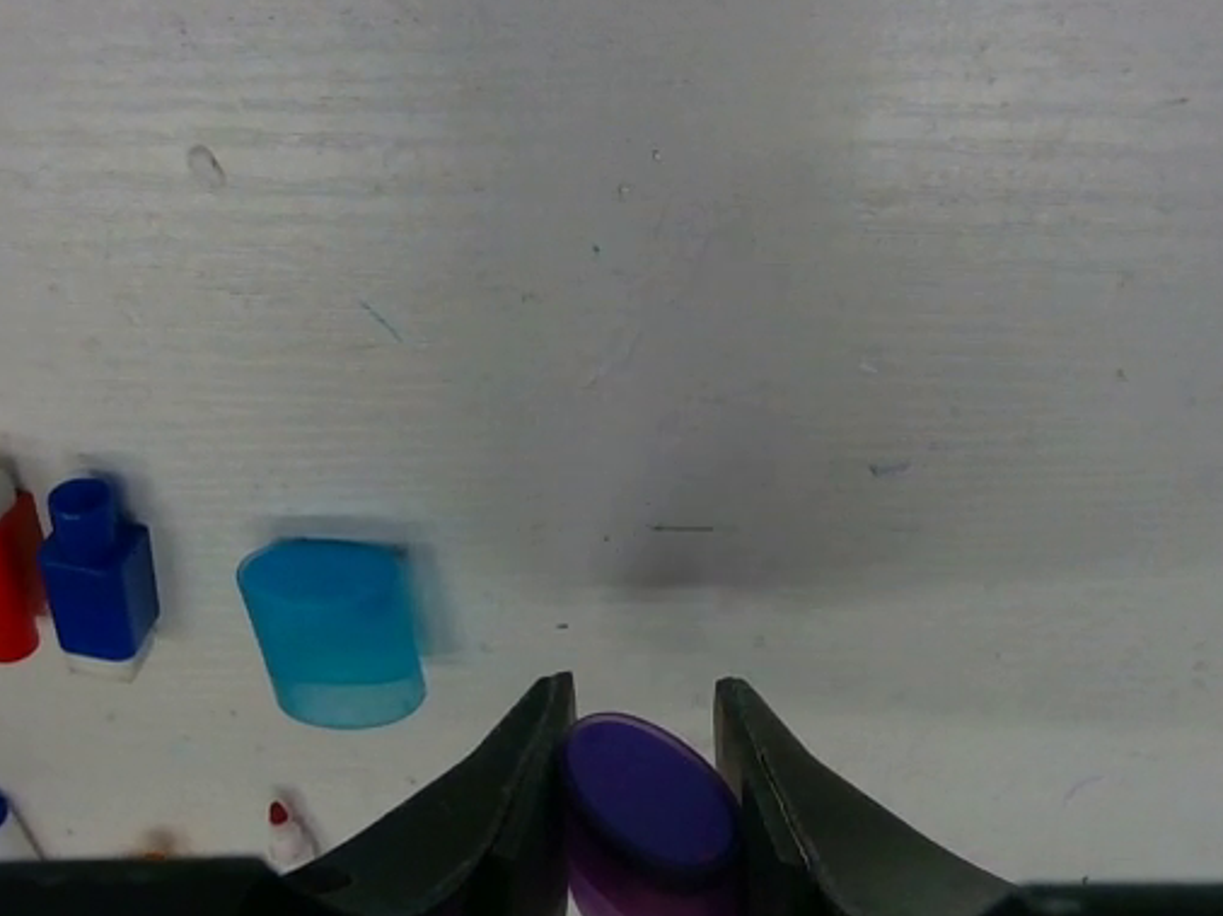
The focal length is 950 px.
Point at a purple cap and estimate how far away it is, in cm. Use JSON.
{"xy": [653, 806], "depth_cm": 12.2}
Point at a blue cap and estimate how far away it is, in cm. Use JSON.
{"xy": [327, 603], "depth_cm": 14.9}
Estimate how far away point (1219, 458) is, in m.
0.137
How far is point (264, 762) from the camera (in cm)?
20.0
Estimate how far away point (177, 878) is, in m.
0.039
